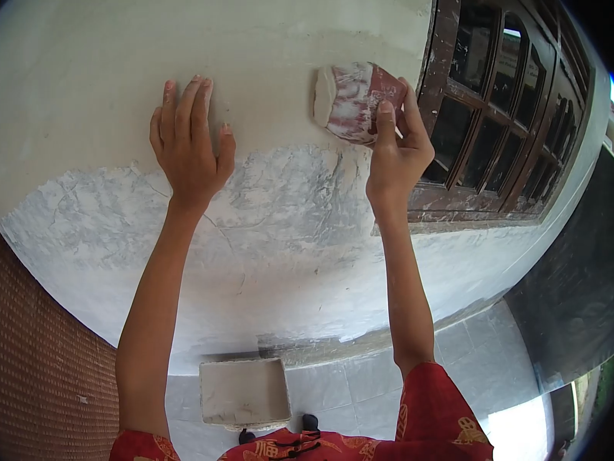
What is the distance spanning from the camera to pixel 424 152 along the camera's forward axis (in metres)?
0.211

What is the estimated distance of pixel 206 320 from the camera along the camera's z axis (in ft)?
1.970

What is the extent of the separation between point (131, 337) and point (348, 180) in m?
0.359

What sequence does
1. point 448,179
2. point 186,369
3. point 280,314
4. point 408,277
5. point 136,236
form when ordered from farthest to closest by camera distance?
point 186,369 → point 280,314 → point 448,179 → point 136,236 → point 408,277

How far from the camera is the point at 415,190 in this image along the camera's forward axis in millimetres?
451

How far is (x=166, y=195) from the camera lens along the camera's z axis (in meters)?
0.295

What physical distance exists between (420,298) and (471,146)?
35.7cm

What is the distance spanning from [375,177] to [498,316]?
2.481 meters

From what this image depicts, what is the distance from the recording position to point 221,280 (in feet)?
1.534

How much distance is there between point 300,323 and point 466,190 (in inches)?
24.90

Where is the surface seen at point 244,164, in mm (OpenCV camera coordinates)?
(-82, -88, 297)

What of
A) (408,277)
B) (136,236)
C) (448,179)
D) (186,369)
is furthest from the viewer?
(186,369)

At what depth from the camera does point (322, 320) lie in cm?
75.6

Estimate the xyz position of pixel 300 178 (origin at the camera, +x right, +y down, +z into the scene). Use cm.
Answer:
(-0.9, -7.4, 33.5)

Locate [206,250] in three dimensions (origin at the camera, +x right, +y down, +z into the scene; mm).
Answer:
(-181, 35, 397)

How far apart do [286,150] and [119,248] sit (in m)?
0.357

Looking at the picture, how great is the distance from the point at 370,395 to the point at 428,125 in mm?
1495

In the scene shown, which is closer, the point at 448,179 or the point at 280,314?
the point at 448,179

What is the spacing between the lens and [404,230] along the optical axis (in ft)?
0.811

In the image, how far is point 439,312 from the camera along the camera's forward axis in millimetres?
1137

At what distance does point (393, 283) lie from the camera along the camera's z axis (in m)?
0.286

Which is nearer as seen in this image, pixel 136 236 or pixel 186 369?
pixel 136 236

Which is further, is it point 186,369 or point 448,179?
point 186,369
